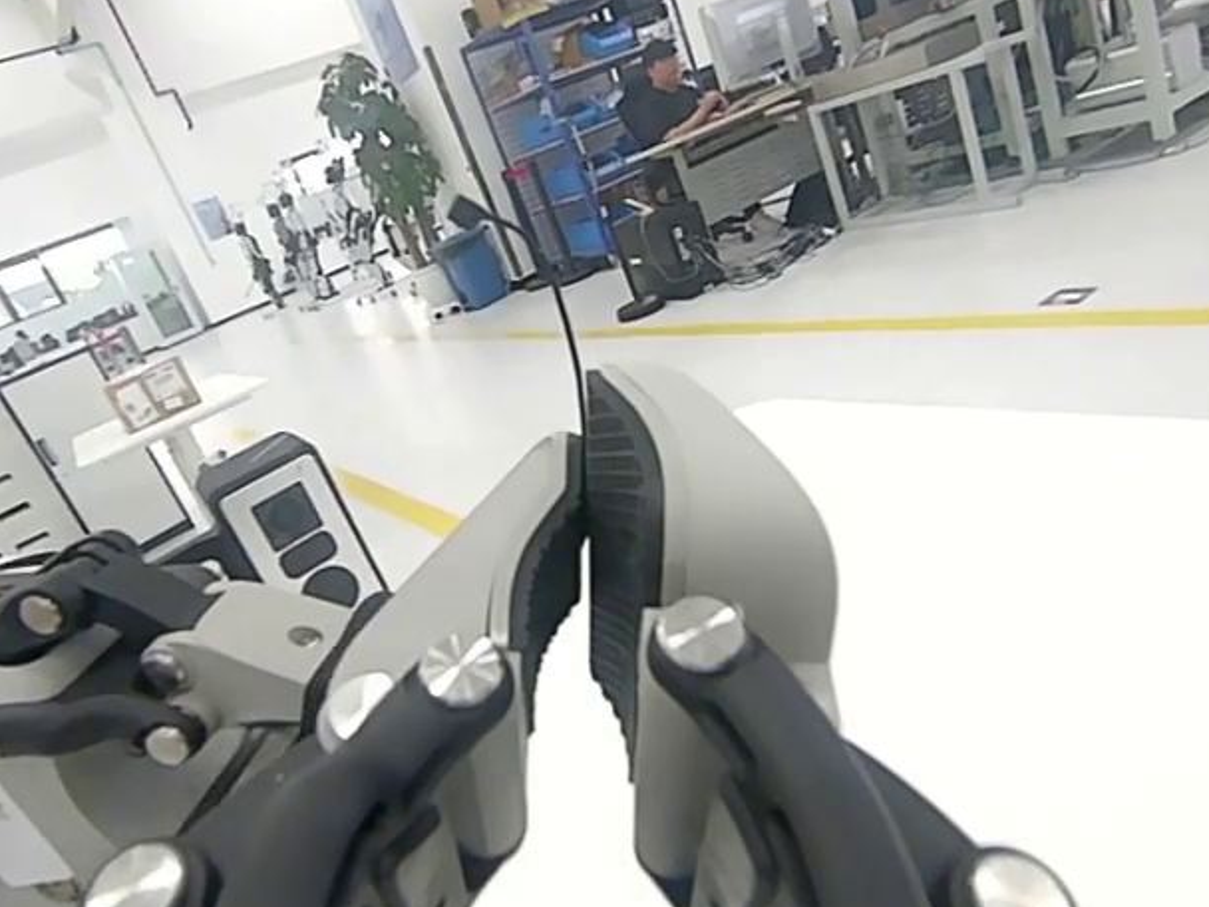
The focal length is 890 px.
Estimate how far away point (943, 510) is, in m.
0.529
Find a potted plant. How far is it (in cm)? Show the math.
Pixel: (360, 104)
Opposite edges: (335, 61), (435, 233)
Size in pixels = √((435 − 335)² + (233 − 61)²) = 199 px
Actual size ≈ 121.3 cm
Distance from the camera = focal length × actual size / size in pixels = 890 × 121.3 / 199 = 542.5 cm
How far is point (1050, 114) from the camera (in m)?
3.635
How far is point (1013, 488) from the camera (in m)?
0.521
